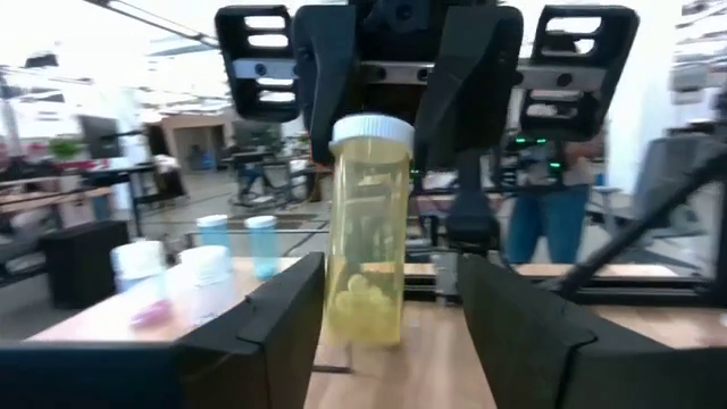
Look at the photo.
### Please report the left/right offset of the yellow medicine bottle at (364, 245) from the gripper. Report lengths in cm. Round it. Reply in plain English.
Seen from the wrist camera, the yellow medicine bottle at (364, 245) is offset from the fingertips by 1 centimetre left.

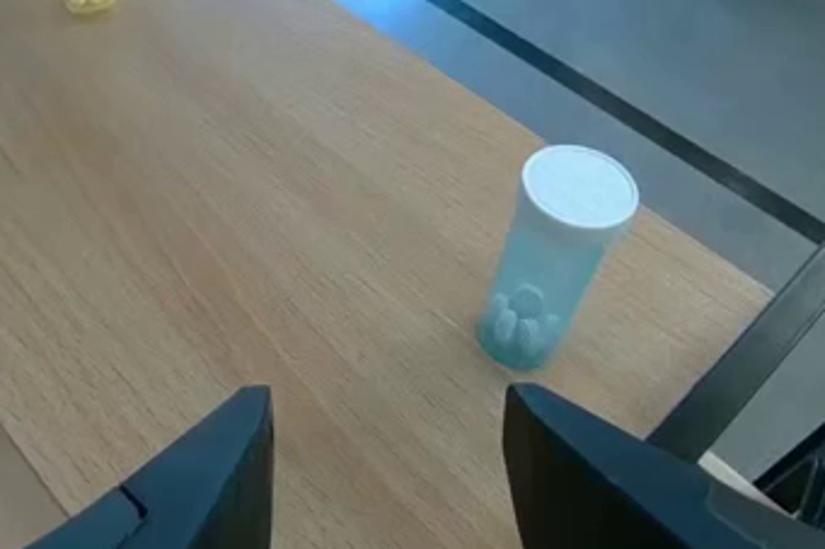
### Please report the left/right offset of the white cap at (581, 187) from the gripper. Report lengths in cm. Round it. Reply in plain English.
Seen from the wrist camera, the white cap at (581, 187) is offset from the fingertips by 5 centimetres right.

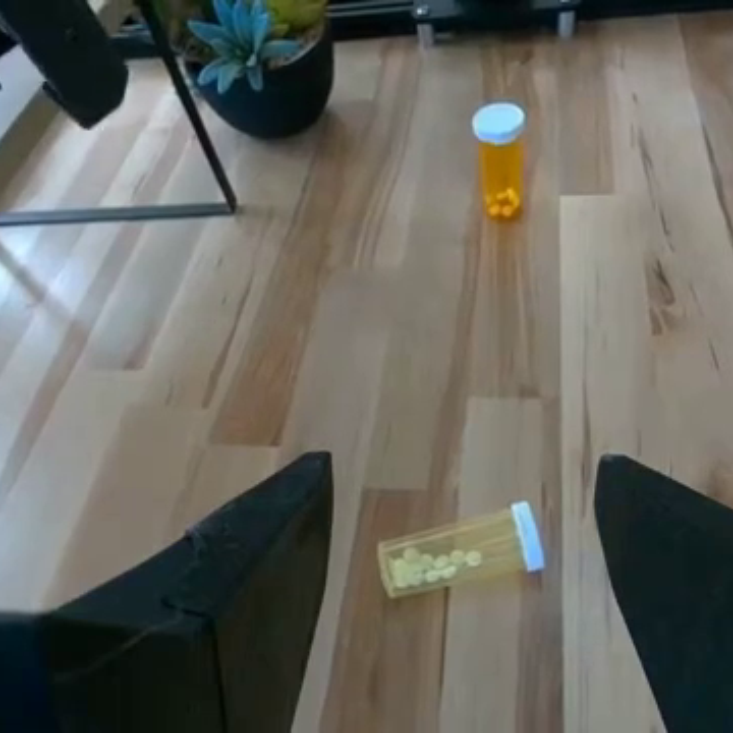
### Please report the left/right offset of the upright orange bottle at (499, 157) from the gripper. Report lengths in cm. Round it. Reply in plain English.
Seen from the wrist camera, the upright orange bottle at (499, 157) is offset from the fingertips by 3 centimetres right.

